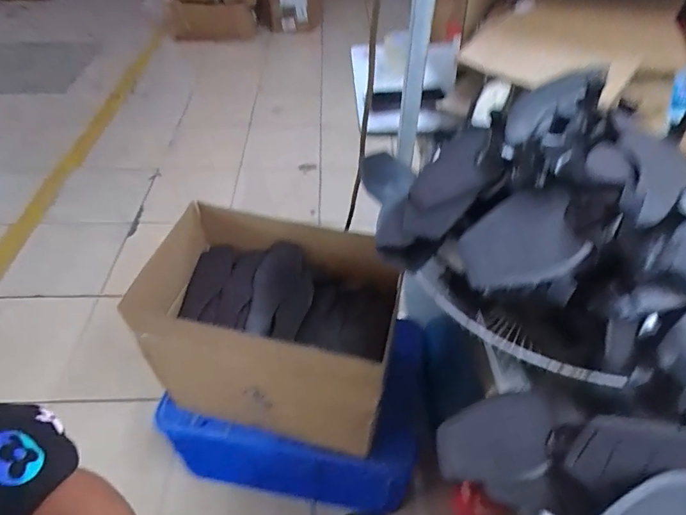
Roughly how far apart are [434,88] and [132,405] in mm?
1166

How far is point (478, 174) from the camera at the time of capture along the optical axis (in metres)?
0.50

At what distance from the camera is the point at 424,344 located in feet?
3.62

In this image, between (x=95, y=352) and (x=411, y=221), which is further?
(x=95, y=352)

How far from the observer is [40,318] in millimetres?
1520

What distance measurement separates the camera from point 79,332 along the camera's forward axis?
1.55 meters

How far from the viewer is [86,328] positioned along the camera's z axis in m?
1.55

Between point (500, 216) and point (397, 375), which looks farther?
point (397, 375)

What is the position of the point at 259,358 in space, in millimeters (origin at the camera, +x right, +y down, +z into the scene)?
(-137, 165, 703)

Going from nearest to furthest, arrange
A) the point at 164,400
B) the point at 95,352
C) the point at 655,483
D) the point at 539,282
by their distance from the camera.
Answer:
the point at 655,483
the point at 539,282
the point at 164,400
the point at 95,352

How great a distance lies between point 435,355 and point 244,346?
1.856 feet

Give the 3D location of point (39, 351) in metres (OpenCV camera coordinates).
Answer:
(-1.085, 0.337, 1.533)

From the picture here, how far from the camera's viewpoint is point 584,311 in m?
0.45

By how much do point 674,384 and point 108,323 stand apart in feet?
5.40

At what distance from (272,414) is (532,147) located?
670mm

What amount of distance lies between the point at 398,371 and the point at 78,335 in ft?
3.91

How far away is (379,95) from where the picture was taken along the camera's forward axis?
859 mm

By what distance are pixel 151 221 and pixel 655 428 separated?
185.9cm

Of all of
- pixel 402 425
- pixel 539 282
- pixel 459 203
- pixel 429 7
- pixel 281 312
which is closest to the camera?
pixel 539 282

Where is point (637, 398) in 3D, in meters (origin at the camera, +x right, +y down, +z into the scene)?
(0.266, 0.127, 0.387)

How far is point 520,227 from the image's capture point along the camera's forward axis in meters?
0.42

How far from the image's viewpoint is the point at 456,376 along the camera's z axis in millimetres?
1054

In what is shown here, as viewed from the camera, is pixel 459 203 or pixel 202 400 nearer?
pixel 459 203
